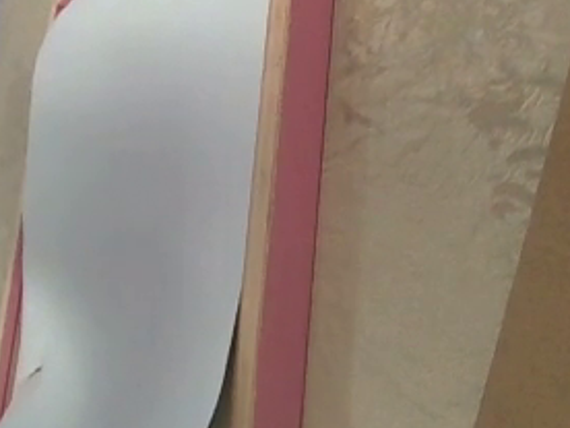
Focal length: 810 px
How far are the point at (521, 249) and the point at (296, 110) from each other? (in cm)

11 cm

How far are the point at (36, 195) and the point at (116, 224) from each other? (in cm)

14 cm

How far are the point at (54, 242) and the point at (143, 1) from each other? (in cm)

16 cm

